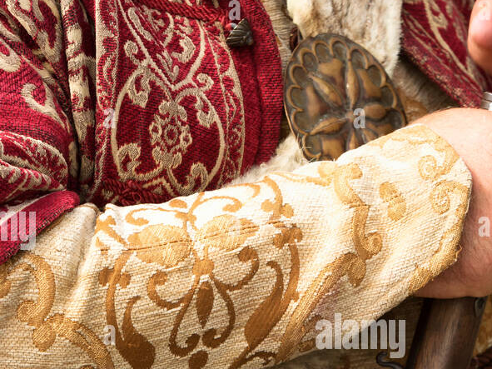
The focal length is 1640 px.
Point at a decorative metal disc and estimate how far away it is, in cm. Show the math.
Position in the image: (338, 97)
Edges: (305, 38), (364, 145)
Size in pixels = √((364 − 305)² + (145 − 38)²) = 122 px
Real size ≈ 7.0 cm
Distance from the camera = focal length × real size ÷ size in pixels = 1640 × 7.0 ÷ 122 = 94.1 cm
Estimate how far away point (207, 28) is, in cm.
93.5
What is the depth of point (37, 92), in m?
0.850
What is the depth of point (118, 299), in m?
0.847
